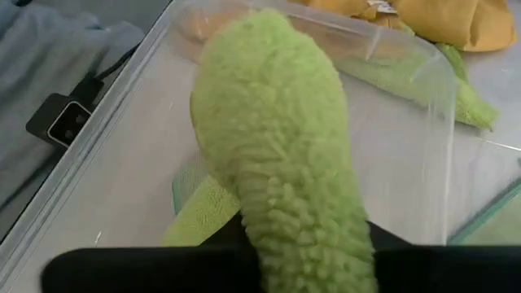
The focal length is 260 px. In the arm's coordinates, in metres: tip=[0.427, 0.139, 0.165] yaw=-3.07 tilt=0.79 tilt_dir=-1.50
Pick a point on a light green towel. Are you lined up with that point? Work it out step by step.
Light green towel: pixel (277, 146)
Spot straight below the gripper: (290, 192)
Offset right in the image ~ -0.007 m
Offset up in the image ~ 0.001 m
Image right, in the arm's axes = (cos(yaw), sin(yaw)) = (cos(-3.07), sin(-3.07)) = (-0.997, -0.072)
Image up, in the arm's axes = (-sin(yaw), cos(yaw)) = (0.072, -0.997)
Move = offset right * image right + offset up * image up = -0.007 * (-0.997, -0.072) + 0.001 * (0.072, -0.997) = (0.007, 0.000) m
Target = tip + move = (0.427, 0.139) + (0.007, 0.000) = (0.434, 0.139) m
Distance to move = sqrt(0.007**2 + 0.000**2) = 0.007 m
Lined up (within 0.02 m)? 0.007 < 0.02, so yes
